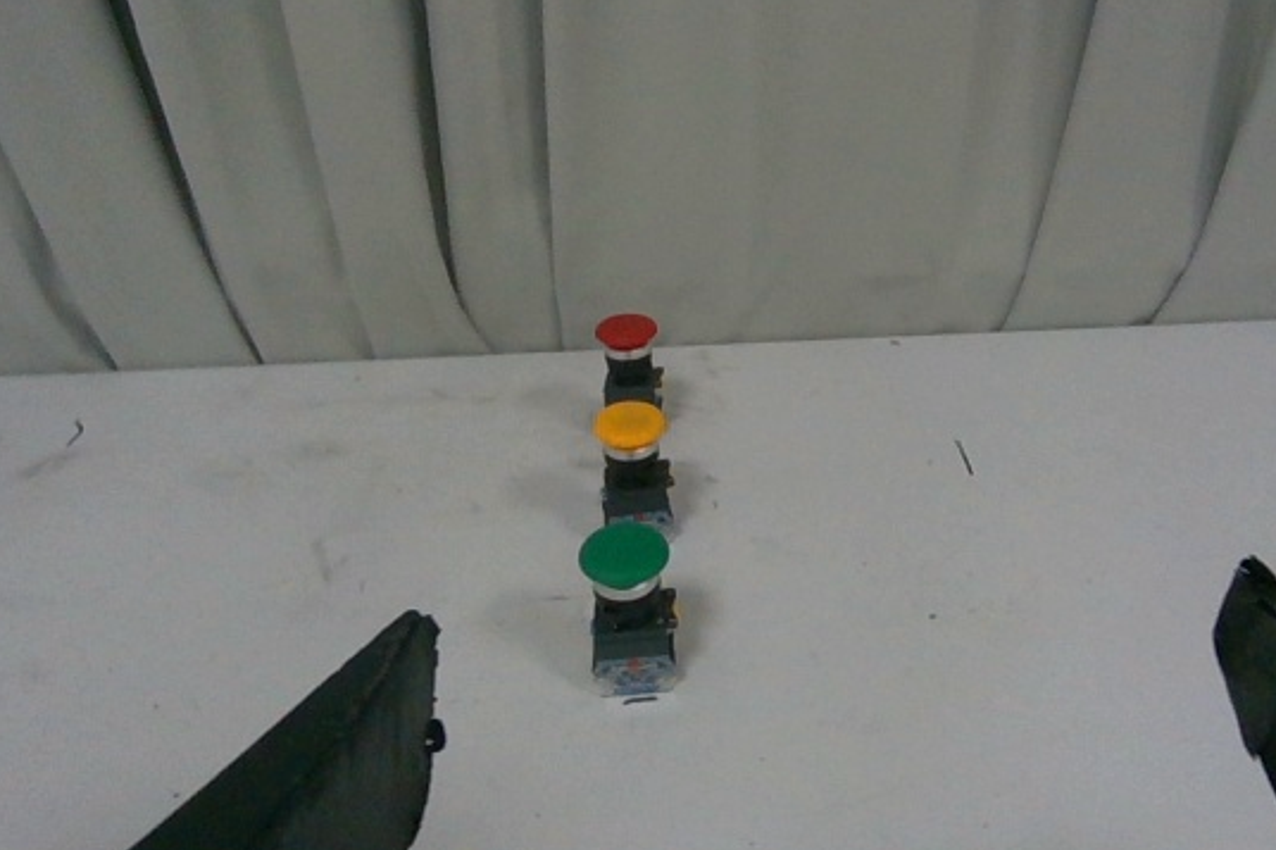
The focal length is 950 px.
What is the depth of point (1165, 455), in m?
0.582
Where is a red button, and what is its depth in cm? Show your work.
Pixel: (622, 332)
Opposite edges: (596, 333), (655, 333)
Apparent span = 655 - 596 = 59 px
Actual span ≈ 3.6 cm
Depth = focal length * actual span / apparent span = 950 * 3.6 / 59 = 58.0 cm
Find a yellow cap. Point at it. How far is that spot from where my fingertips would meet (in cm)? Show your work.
Where the fingertips would meet: pixel (790, 615), depth ≈ 10.0 cm
Yellow cap: pixel (627, 427), depth ≈ 48.5 cm
Forward = object depth - fingertip depth = 48.5 - 10.0 = 38.5 cm
Right of the fingertips ≈ -5.3 cm
Down from the fingertips ≈ -1.0 cm
Distance = sqrt(forward^2 + right^2 + down^2) = sqrt(38.5^2 + (-5.3)^2 + (-1.0)^2) = 38.9 cm
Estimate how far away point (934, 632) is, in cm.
45.9
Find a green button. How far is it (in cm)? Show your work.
Pixel: (622, 555)
Opposite edges: (579, 555), (667, 555)
Apparent span = 667 - 579 = 88 px
Actual span ≈ 3.7 cm
Depth = focal length * actual span / apparent span = 950 * 3.7 / 88 = 39.9 cm
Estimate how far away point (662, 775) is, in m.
0.392
